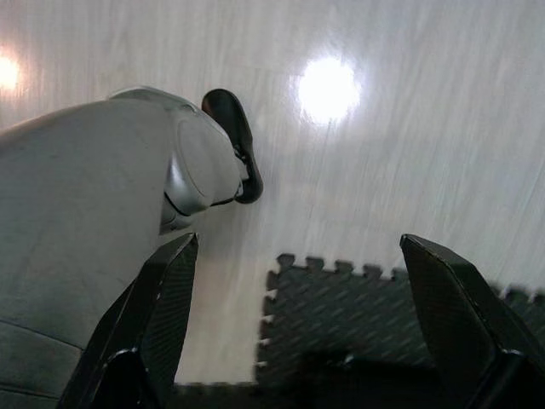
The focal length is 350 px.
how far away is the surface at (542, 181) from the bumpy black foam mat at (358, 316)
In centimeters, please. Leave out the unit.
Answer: 39.4
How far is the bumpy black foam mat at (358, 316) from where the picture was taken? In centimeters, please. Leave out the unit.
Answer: 60.8
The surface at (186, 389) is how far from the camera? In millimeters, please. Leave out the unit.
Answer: 665
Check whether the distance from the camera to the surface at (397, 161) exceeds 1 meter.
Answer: No.
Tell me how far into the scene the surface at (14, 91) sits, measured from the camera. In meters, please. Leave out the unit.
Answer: 0.579
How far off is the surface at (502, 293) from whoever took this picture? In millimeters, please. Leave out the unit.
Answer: 634
